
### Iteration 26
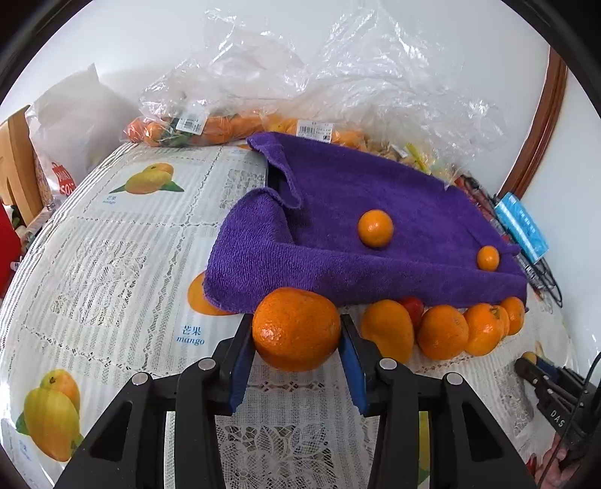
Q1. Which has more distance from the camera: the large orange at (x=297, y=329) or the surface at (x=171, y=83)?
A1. surface at (x=171, y=83)

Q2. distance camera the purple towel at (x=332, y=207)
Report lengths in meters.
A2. 0.227

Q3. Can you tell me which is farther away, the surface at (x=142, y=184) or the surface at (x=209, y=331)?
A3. surface at (x=142, y=184)


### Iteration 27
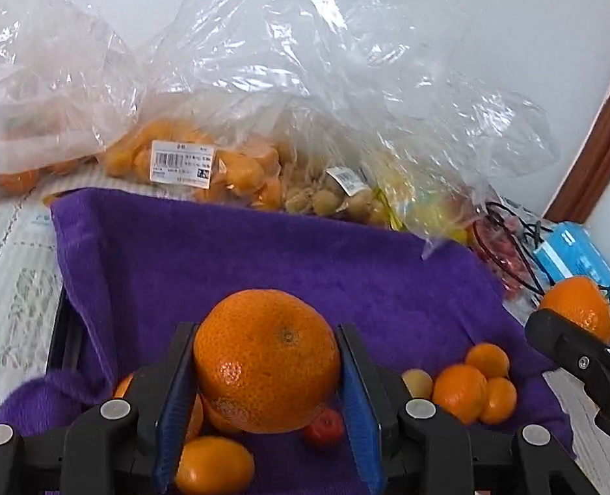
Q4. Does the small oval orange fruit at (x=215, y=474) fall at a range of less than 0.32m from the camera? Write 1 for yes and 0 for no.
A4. 1

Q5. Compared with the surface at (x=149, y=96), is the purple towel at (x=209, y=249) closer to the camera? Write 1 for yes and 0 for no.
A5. 0

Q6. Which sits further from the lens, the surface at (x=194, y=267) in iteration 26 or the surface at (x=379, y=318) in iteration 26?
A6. surface at (x=194, y=267) in iteration 26

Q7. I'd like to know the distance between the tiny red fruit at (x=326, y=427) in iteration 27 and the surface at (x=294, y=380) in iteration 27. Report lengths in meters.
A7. 0.121

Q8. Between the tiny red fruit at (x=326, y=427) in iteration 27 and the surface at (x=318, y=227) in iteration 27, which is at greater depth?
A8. surface at (x=318, y=227) in iteration 27

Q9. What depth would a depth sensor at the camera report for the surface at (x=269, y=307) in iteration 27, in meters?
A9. 0.103

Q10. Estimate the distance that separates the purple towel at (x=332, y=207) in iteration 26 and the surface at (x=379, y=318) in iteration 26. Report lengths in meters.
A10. 0.135

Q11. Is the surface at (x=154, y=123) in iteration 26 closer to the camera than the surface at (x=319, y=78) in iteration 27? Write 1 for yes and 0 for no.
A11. 0

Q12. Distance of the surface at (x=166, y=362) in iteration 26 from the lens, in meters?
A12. 0.103

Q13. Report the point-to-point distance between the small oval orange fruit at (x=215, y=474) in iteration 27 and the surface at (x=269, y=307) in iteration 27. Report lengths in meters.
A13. 0.096

